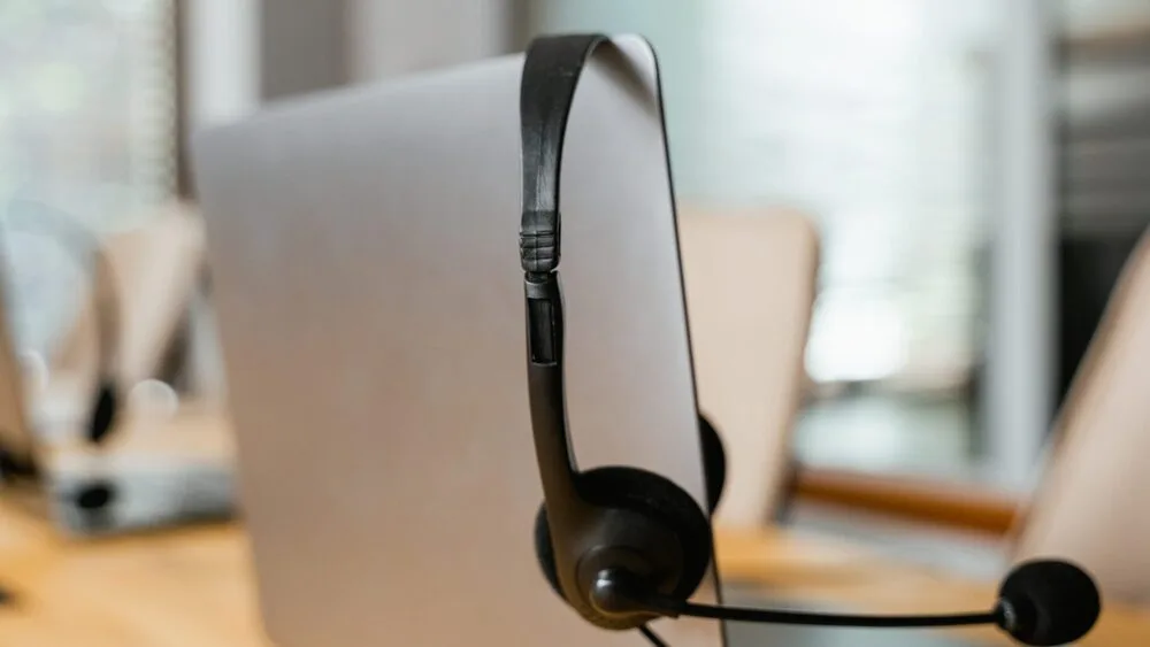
[INFO] the black headset located at (603, 494) length: 18.9 centimetres
[INFO] width of the ear cushion located at (643, 503): 5.5 centimetres
